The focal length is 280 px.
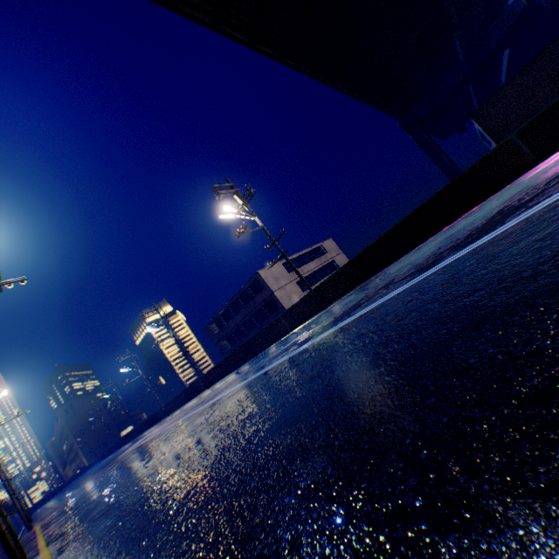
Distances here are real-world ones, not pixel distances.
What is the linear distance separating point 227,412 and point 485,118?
72.9ft

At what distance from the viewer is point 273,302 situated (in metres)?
33.5

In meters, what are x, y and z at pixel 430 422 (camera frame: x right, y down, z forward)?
(0.81, 0.76, 1.50)

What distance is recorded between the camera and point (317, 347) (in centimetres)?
609

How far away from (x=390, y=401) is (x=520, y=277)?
159 cm

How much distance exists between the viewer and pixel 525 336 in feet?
5.27

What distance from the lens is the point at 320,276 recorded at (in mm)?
41281

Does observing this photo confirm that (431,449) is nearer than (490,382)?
Yes

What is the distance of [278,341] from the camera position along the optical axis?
19.1m

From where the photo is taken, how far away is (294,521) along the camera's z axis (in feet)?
4.96

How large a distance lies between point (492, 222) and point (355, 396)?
16.9 ft

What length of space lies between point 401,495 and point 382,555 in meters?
0.24

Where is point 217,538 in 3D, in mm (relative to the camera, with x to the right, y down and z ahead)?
(-412, 1733, 1870)

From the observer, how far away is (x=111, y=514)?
480 centimetres

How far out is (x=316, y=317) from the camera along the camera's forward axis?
1472 cm

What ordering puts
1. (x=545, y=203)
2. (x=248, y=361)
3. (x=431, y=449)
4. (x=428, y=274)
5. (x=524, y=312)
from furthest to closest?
(x=248, y=361) > (x=428, y=274) > (x=545, y=203) > (x=524, y=312) > (x=431, y=449)

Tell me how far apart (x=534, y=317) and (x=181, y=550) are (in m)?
2.91

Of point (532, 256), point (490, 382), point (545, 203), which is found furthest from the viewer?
point (545, 203)

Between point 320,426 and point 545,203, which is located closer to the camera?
point 320,426

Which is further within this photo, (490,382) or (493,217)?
(493,217)

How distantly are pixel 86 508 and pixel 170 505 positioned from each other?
23.9ft

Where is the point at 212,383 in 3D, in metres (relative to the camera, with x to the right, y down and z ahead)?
(-6.27, 9.71, 26.22)

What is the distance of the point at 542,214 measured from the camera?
3.62 metres
